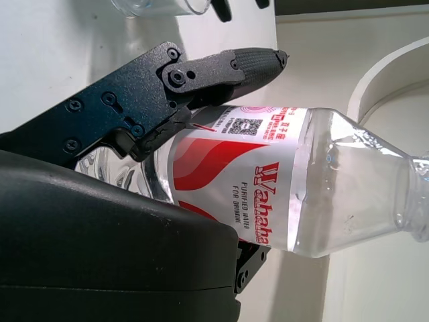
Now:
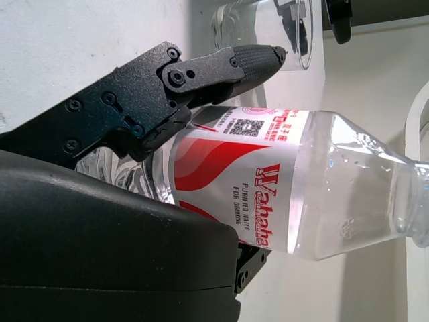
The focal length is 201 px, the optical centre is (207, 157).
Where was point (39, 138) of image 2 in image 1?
on the gripper
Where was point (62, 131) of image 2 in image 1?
on the gripper
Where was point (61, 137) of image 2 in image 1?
on the gripper
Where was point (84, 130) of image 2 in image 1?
on the gripper
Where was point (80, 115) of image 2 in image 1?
on the gripper
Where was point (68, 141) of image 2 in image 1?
on the gripper
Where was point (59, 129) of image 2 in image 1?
on the gripper
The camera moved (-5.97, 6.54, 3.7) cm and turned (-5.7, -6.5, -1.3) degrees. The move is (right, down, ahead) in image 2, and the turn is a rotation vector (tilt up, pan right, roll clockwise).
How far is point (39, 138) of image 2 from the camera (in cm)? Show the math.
Same point in image 1: it moves with the camera, so can't triangulate
Depth: about 6.0 cm
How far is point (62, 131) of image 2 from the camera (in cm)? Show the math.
Same point in image 1: it moves with the camera, so can't triangulate
Depth: about 6.3 cm
